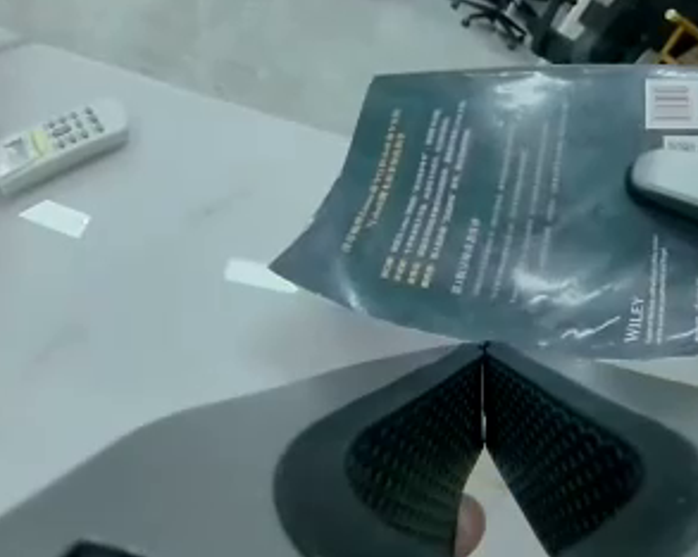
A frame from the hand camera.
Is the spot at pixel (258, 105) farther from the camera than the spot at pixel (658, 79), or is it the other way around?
The spot at pixel (258, 105).
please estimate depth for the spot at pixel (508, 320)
About 15.3 centimeters.
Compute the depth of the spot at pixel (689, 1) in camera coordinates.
About 52.7 centimeters.
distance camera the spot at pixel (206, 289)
About 28.1 centimeters.
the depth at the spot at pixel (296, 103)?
About 109.5 centimeters.
